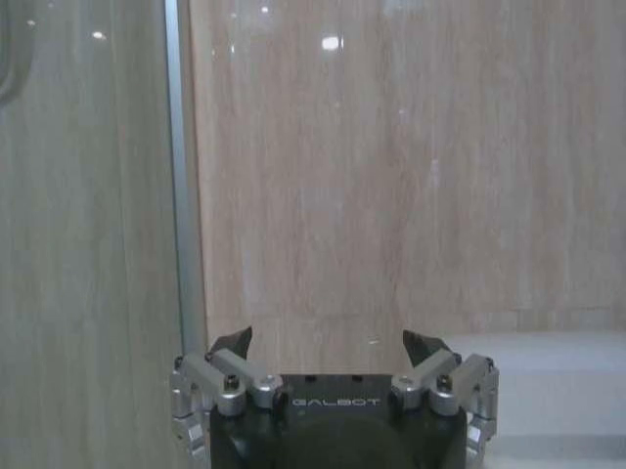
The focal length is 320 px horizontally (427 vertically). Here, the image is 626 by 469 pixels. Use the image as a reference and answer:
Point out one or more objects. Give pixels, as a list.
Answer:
- glass shower partition (177, 196)

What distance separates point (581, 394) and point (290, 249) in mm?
429

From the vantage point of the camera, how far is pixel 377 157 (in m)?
0.570

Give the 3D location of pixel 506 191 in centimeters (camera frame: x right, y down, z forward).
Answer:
(33.3, -6.5, 55.4)

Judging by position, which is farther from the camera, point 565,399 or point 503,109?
point 503,109

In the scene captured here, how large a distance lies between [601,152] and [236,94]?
636 millimetres

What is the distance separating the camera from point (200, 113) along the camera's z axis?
60.4 cm

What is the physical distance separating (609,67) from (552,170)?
0.147 metres

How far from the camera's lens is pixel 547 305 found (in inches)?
21.82

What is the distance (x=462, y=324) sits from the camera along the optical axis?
56.8cm

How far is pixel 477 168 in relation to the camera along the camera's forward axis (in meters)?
0.557

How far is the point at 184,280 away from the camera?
1.913ft

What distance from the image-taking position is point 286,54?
1.902ft

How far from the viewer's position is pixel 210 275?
602 millimetres

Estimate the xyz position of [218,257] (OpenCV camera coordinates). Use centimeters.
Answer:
(-18.0, 2.3, 60.0)

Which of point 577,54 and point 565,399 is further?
point 577,54

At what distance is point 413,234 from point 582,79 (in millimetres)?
336
